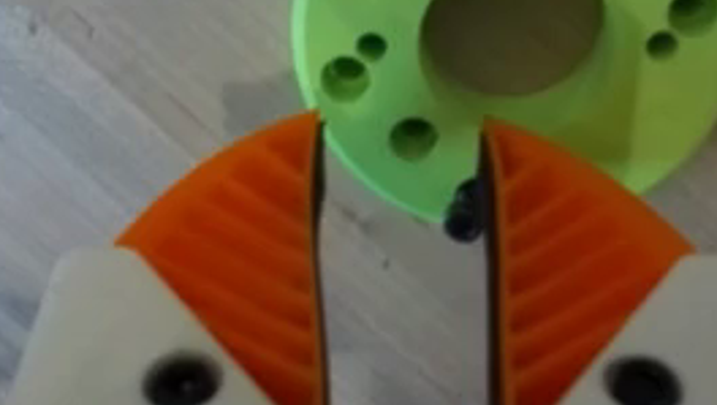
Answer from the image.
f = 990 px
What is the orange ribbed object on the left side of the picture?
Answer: A gripper finger
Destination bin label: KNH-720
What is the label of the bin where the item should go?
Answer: KNH-720
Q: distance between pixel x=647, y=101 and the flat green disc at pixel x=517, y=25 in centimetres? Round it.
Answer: 3 centimetres
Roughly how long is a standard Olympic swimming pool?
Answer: 50 metres
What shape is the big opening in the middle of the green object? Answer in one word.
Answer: Round
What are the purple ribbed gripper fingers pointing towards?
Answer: The fingers are orange, not purple; they point towards a green part.
